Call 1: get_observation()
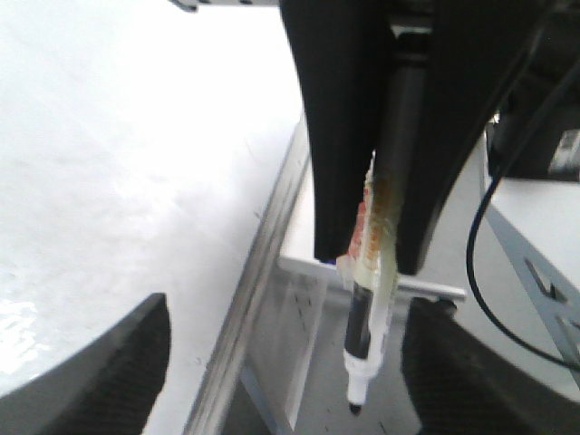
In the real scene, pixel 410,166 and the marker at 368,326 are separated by 2.6in, point to point.
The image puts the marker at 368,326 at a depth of 6.4in.
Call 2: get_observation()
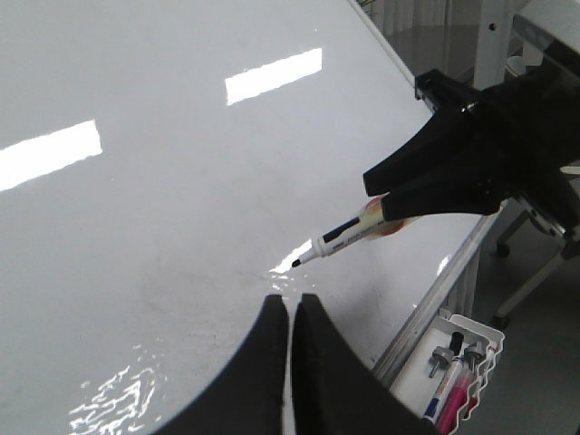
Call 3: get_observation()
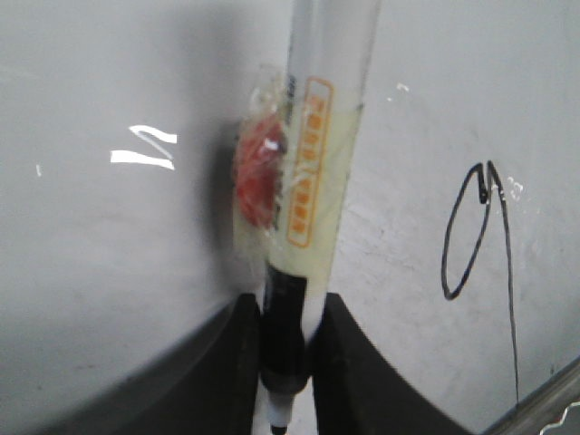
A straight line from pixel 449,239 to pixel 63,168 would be 5.4in long.
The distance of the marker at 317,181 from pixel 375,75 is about 3.1in.
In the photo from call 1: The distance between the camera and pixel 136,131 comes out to 10.9in.
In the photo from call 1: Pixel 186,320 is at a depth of 10.0in.
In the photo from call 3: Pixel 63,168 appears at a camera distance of 4.0in.
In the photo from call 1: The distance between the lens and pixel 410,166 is 5.0in.
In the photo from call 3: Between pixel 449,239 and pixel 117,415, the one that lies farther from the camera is pixel 449,239.
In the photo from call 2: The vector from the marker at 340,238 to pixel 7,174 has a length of 8.8in.
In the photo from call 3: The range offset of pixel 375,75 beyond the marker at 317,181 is 2.5in.
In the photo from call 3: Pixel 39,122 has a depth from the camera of 3.9in.
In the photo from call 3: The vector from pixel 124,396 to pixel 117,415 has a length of 0.2in.
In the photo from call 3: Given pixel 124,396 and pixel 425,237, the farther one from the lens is pixel 425,237.
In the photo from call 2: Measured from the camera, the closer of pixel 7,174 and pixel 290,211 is pixel 7,174.
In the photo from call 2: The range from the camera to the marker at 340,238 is 11.8in.
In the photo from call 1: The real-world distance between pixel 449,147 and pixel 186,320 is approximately 7.6in.
